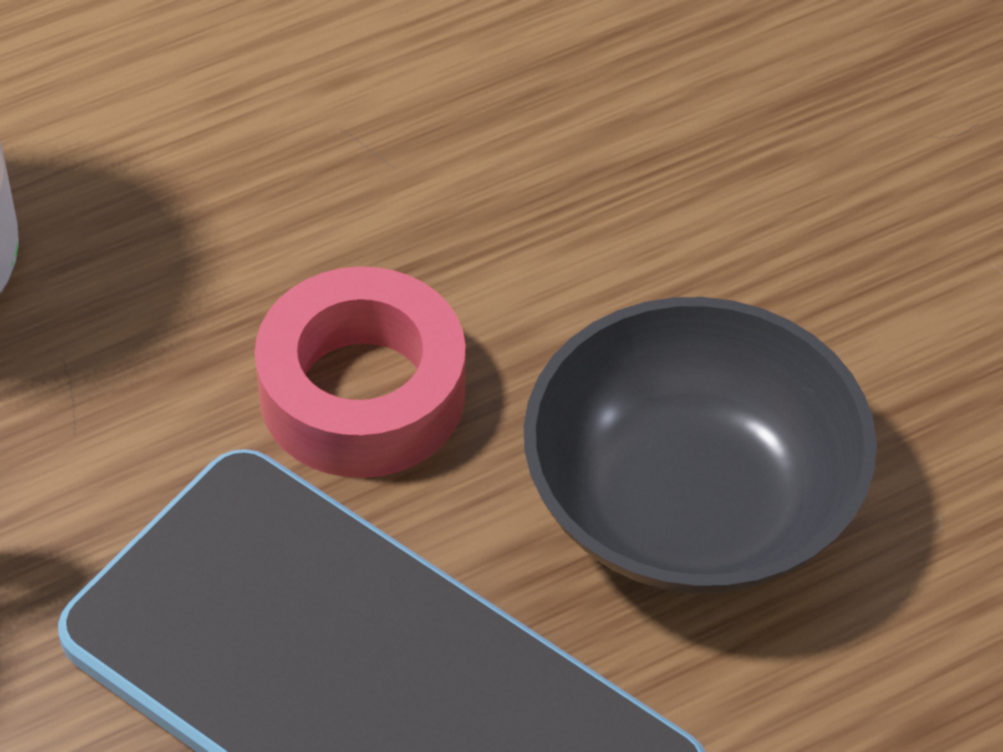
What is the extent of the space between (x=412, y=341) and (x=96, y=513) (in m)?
0.09

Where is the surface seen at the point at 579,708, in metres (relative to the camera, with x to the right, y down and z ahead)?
(0.018, 0.079, 0.685)

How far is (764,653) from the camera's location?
0.70 metres

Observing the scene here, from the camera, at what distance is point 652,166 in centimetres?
79.6

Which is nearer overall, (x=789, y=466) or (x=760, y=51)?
(x=789, y=466)

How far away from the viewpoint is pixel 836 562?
2.362 ft

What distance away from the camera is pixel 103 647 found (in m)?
0.69

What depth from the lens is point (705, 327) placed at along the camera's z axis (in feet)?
2.41

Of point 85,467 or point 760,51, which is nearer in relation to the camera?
point 85,467

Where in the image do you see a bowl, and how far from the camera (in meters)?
[700, 444], 0.736 meters

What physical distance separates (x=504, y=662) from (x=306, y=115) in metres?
0.19

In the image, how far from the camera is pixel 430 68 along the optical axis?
0.82 m

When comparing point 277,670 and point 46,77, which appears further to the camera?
point 46,77

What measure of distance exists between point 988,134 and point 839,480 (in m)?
0.14

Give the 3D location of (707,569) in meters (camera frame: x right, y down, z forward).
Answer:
(0.051, 0.048, 0.712)

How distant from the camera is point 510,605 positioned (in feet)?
2.33

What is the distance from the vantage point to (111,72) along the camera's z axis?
815 millimetres

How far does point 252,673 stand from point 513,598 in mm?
68
